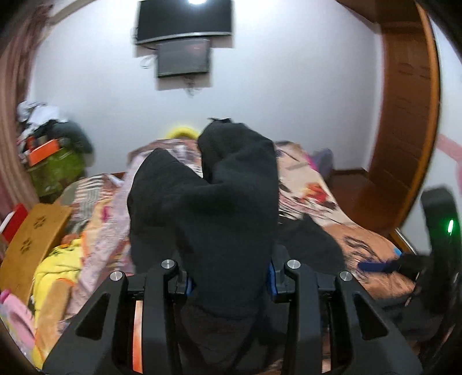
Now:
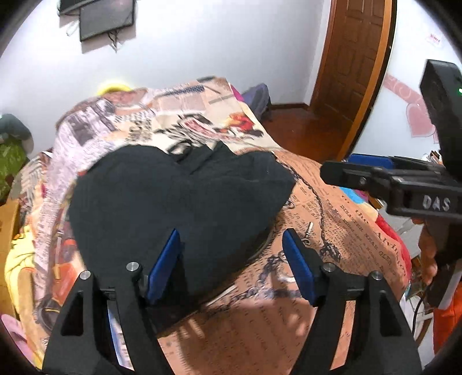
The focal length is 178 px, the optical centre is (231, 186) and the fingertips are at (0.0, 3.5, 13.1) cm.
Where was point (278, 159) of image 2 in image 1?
[357, 236]
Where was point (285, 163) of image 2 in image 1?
[363, 241]
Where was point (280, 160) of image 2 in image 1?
[360, 238]
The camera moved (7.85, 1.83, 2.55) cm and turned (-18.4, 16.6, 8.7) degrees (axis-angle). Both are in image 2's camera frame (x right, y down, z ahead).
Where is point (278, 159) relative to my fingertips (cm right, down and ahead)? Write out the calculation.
In image 1: (357, 236)
Lens distortion: too large to triangulate
Depth ≈ 32.8 cm
Right of the camera ≈ 8.9 cm
Down from the camera ≈ -5.2 cm
From the fingertips = (right, down, depth) - fingertips = (8.9, -5.2, 32.8) - (0.0, 3.5, 13.1) = (8.9, -8.7, 19.7) cm
Between the fingers? no
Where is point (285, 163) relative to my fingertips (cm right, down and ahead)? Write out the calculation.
In image 1: (363, 241)
Lens distortion: too large to triangulate
Depth ≈ 31.8 cm
Right of the camera ≈ 10.1 cm
Down from the camera ≈ -4.2 cm
From the fingertips = (right, down, depth) - fingertips = (10.1, -4.2, 31.8) - (0.0, 3.5, 13.1) = (10.1, -7.7, 18.7) cm
Between the fingers? no
